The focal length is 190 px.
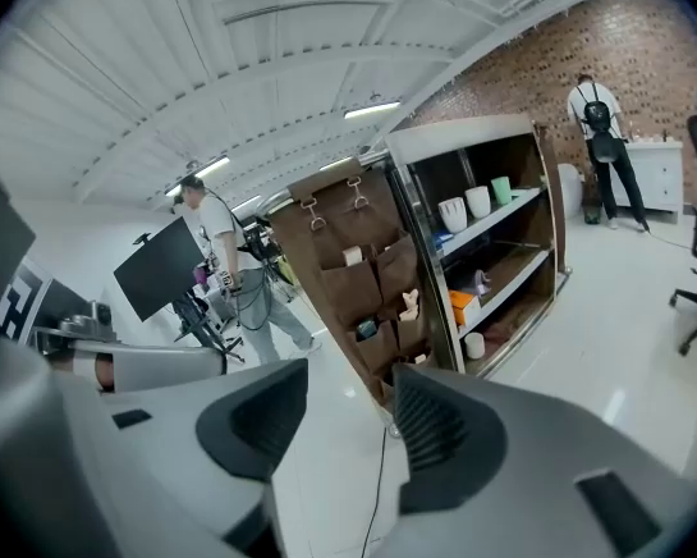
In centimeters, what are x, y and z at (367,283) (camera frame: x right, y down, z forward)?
(4.1, 1.0, 40.8)

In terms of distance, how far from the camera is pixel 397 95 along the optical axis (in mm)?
2818

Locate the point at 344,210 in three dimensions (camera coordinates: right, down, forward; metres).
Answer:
(-0.008, -0.142, 0.386)

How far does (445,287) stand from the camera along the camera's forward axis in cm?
46.9

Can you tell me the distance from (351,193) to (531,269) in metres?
0.835

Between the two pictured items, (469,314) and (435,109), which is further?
(435,109)

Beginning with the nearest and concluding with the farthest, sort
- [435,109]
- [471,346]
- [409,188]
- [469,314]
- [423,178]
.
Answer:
[409,188], [469,314], [471,346], [423,178], [435,109]

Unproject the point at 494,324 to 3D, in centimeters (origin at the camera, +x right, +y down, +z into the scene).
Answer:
(69.6, 22.3, 78.4)

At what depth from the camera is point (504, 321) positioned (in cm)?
77.7

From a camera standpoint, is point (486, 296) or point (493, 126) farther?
point (486, 296)

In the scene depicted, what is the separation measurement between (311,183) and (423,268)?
33.1cm

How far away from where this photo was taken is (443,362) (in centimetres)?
62.3

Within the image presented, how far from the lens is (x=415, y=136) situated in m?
0.358

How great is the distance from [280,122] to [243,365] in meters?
3.861

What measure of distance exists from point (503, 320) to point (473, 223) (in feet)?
1.947

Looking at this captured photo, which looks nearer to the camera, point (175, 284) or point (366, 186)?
point (366, 186)

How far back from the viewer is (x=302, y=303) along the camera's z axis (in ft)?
9.279

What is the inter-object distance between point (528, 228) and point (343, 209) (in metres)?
0.958

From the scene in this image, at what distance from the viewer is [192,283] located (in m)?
1.807

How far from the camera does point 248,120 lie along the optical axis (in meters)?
2.306

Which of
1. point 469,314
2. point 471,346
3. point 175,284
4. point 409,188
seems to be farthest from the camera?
point 175,284

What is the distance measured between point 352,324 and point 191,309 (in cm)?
257.6

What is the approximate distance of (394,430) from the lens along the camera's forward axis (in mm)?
622
